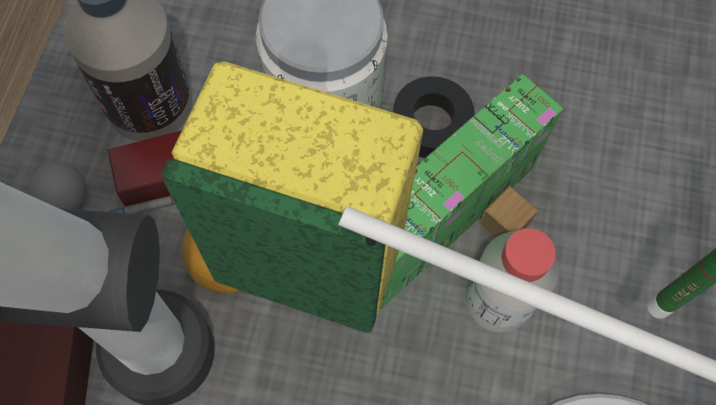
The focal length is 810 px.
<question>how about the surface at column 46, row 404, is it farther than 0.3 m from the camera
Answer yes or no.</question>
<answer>Yes.</answer>
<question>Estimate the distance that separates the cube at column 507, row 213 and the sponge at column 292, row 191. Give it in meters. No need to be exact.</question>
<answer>~0.38 m.</answer>
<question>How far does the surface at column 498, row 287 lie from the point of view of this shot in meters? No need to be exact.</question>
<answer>~0.20 m.</answer>
